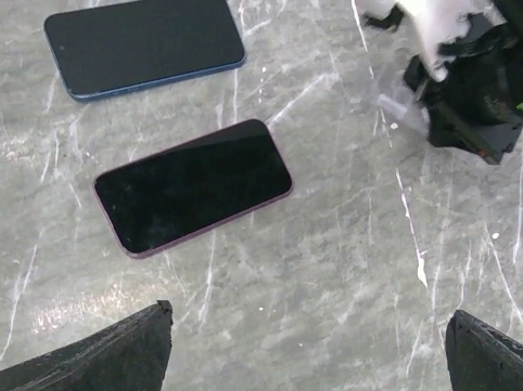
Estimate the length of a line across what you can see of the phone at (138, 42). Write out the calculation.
Real size ≈ 14.6 cm
Endpoints: (56, 61), (233, 21)
Apparent size = sqrt((233 - 56)^2 + (61 - 21)^2) = 181 px
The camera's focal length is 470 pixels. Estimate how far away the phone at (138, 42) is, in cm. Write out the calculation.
Distance from the camera = focal length * real size / apparent size = 470 * 14.6 / 181 = 37.9 cm
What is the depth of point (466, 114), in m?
0.327
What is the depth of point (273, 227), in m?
0.395
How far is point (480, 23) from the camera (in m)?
0.313
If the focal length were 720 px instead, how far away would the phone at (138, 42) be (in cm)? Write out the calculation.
Distance from the camera = focal length * real size / apparent size = 720 * 14.6 / 181 = 58.1 cm
